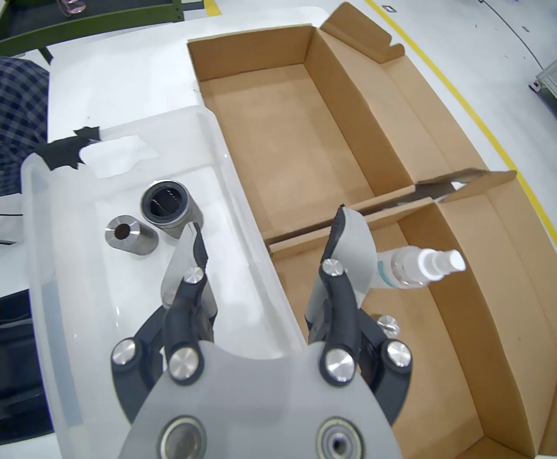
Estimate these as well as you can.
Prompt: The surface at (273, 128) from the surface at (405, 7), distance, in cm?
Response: 275.1 cm.

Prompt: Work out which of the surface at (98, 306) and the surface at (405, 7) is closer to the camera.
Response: The surface at (98, 306).

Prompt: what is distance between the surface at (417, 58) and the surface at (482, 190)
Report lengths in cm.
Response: 189.2 cm.

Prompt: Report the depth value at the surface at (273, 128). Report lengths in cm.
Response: 33.5 cm.

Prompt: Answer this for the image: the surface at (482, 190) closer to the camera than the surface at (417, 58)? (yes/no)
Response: Yes.

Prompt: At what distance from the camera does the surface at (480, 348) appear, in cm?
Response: 22.1 cm.

